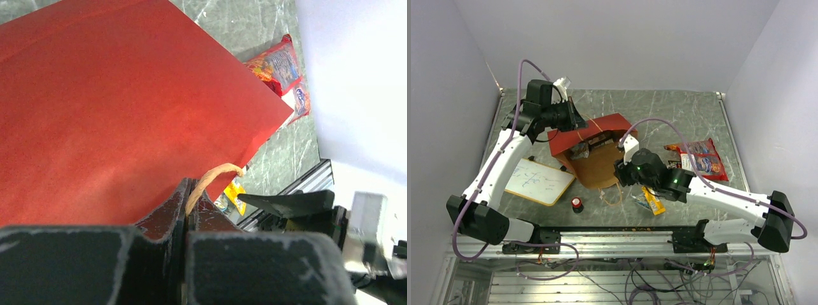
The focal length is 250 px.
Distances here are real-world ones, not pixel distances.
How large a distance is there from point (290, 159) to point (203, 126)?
538 millimetres

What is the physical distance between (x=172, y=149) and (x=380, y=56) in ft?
2.226

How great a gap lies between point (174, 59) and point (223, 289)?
0.783 ft

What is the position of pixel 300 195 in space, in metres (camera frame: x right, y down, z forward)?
(0.115, 0.049, 0.293)

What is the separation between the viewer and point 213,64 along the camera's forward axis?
0.251 metres

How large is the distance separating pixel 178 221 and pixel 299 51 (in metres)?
0.755

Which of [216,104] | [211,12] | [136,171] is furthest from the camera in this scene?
[211,12]

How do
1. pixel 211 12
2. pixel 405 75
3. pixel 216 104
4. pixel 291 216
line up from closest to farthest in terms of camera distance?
pixel 216 104 < pixel 291 216 < pixel 211 12 < pixel 405 75

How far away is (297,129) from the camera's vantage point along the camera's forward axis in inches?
27.65

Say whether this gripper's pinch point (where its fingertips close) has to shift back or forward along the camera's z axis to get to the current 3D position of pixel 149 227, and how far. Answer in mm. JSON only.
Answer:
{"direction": "back", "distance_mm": 70}

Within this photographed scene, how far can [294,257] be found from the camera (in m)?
0.033

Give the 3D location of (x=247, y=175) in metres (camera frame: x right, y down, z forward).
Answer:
(0.103, 0.049, 0.583)

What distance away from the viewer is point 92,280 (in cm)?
3.1

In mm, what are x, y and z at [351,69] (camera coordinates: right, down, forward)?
(410, -231, 676)

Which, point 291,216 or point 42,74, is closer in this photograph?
point 42,74

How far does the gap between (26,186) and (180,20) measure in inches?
8.63

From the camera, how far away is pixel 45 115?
185 mm

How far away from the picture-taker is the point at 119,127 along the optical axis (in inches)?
7.60

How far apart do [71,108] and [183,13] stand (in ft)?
0.549

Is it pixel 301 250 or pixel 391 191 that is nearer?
pixel 301 250

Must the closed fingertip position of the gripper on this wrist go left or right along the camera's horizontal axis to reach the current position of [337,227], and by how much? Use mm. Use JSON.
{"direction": "right", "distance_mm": 135}

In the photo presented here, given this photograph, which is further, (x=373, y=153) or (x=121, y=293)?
(x=373, y=153)

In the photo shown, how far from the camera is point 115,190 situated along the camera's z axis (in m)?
0.171

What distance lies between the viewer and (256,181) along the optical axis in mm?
604

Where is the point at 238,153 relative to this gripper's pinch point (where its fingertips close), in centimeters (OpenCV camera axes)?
(2.8, -1.9, 5.3)

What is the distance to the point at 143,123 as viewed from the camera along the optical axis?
19.9 cm

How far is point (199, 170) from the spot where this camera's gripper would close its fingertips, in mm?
39
